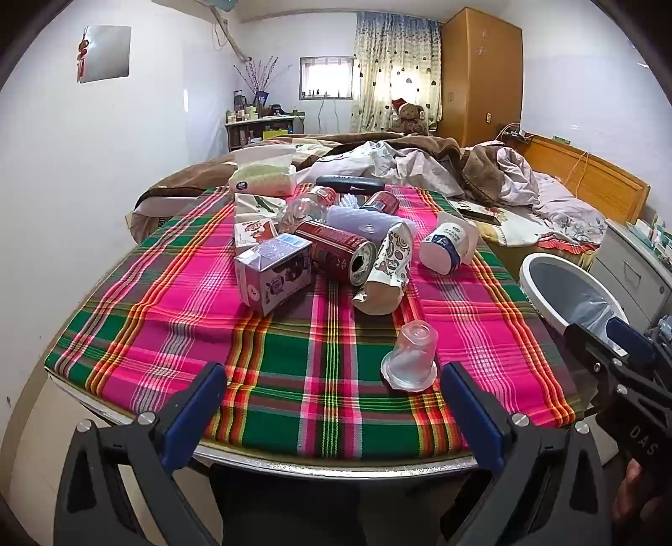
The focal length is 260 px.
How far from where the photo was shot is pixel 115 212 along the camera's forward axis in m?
1.012

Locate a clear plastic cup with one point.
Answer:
(411, 357)

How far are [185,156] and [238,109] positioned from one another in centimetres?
100.2

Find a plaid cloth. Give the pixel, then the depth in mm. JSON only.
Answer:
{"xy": [294, 370], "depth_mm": 189}

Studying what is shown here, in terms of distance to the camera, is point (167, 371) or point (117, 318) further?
point (117, 318)

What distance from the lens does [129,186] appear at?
1.076 m

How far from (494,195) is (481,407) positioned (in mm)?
1118

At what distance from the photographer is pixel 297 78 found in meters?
2.027

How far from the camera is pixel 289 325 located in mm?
227

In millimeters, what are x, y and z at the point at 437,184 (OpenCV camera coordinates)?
(397, -399, 859)

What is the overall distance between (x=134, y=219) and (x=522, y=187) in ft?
4.864

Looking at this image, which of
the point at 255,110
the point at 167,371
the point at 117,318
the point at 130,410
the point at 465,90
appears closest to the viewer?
the point at 130,410

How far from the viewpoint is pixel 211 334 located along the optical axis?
0.681 feet

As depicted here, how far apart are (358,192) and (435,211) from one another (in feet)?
0.526

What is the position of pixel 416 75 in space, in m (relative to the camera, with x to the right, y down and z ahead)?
(0.856, -2.193, 1.859)

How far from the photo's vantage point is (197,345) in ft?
0.662

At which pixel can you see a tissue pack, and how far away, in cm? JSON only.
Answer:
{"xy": [263, 174], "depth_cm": 47.7}

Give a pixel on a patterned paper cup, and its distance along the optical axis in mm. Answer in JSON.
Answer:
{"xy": [388, 269], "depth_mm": 218}

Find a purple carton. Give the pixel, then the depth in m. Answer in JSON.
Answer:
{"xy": [273, 273], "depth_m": 0.217}

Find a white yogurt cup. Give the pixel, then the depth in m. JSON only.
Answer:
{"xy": [444, 246], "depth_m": 0.265}

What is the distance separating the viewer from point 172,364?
7.21 inches

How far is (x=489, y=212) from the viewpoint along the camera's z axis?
82.5 cm

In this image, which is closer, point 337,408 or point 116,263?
point 337,408
